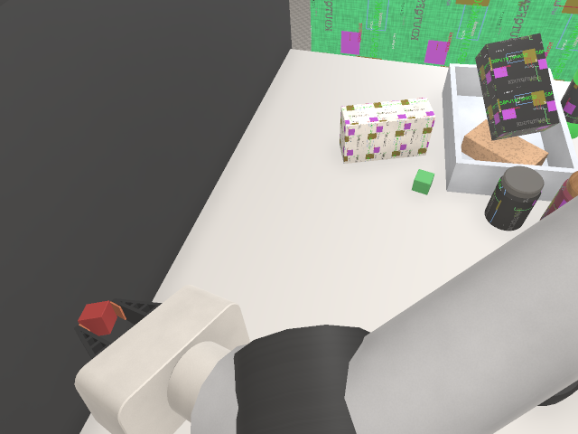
Prompt: i need the depth for the box at (386, 130)
Response: ~80.7 centimetres

Prompt: Guess how far the cube at (98, 317) is from the lens.
Response: ~38.2 centimetres

Prompt: Give the depth of point (425, 95) relative to the camera.
Response: ~98.4 centimetres

Prompt: Compute the norm of the vector from point (510, 61) to the cube at (98, 317).
Response: ~77.1 centimetres

Prompt: Is point (170, 332) further back in the scene than point (440, 167)? Answer yes or no.
Response: no

Prompt: Work out how far the box at (386, 130) is from point (481, 103).
Response: ~29.5 centimetres

Prompt: In this picture, how far from the camera is point (452, 299)?
Response: ~23.5 centimetres

Prompt: How distant is point (170, 332) from point (425, 95)?
Response: ~85.4 centimetres

